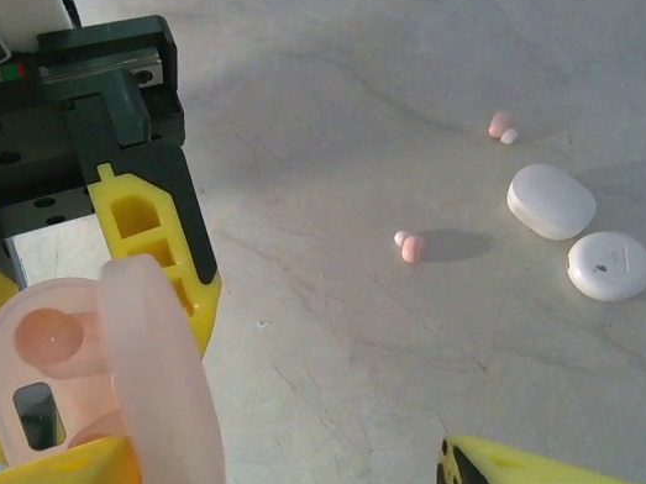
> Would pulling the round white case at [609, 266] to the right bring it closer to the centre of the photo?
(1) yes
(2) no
2
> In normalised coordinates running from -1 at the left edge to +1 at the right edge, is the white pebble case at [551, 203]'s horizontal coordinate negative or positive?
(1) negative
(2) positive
2
